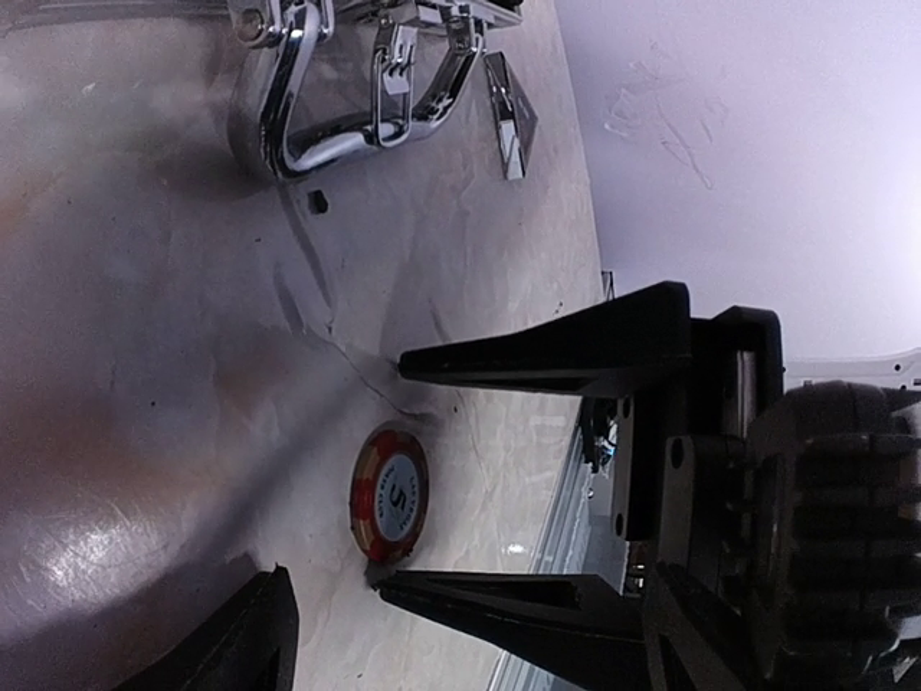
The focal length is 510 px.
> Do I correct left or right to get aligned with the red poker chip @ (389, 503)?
left
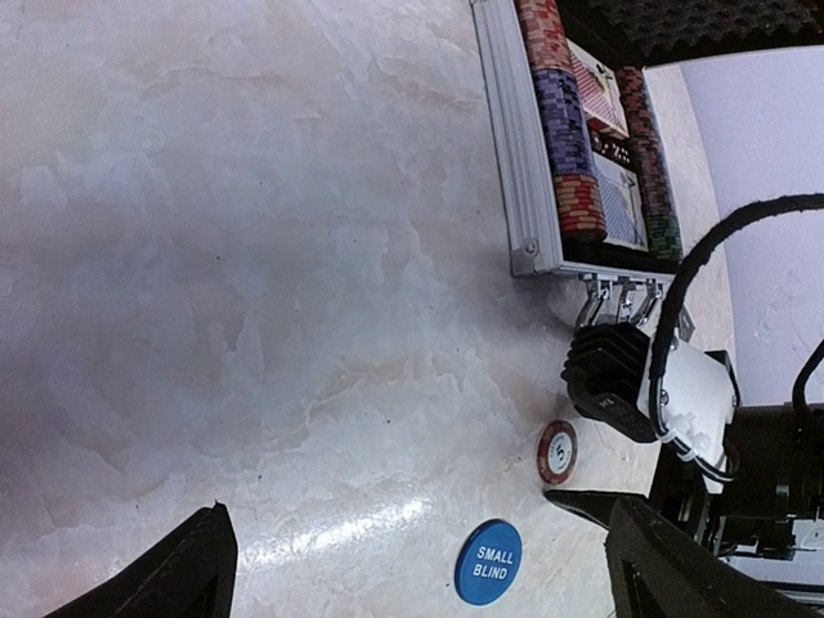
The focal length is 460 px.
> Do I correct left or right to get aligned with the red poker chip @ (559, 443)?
right
